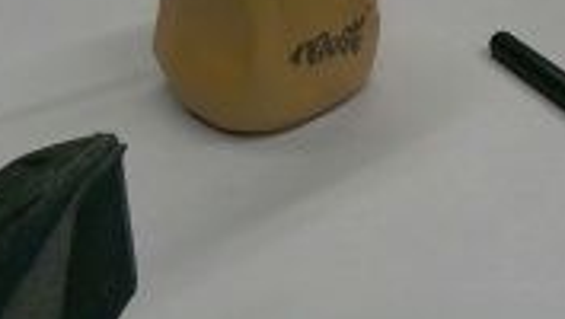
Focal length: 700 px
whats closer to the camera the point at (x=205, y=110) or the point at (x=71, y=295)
The point at (x=71, y=295).
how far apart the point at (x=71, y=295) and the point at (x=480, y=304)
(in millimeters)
144 mm.
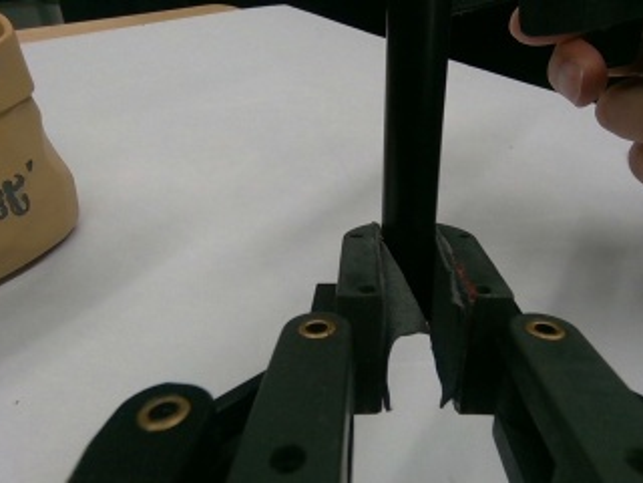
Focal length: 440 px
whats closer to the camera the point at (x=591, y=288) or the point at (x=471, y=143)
The point at (x=591, y=288).
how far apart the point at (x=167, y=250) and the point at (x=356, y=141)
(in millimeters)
142 mm.
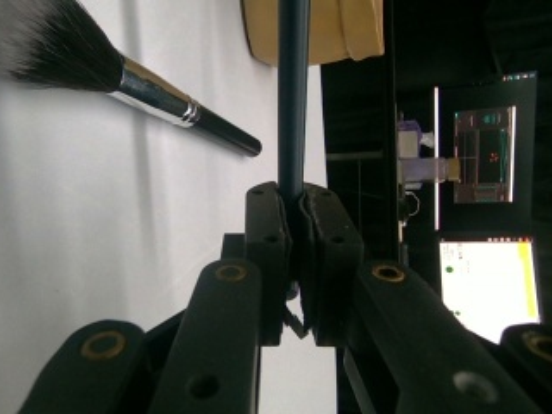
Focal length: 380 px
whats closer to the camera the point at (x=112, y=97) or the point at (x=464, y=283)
The point at (x=112, y=97).
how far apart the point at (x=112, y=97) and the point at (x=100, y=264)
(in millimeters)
55 mm.
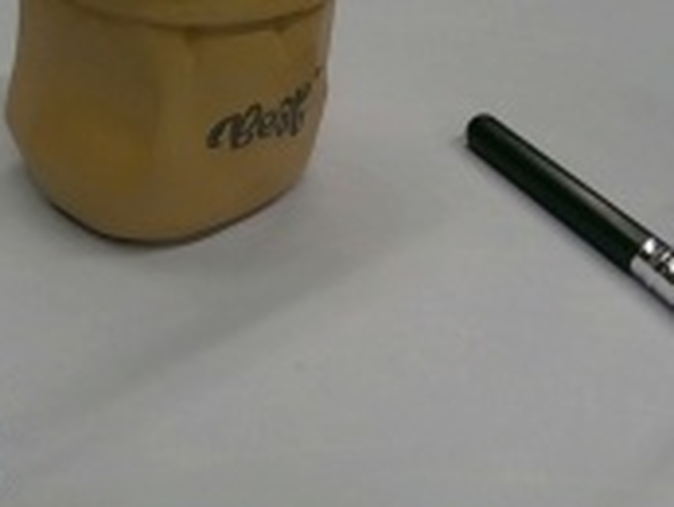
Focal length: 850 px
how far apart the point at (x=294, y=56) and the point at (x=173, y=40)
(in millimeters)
34 mm.
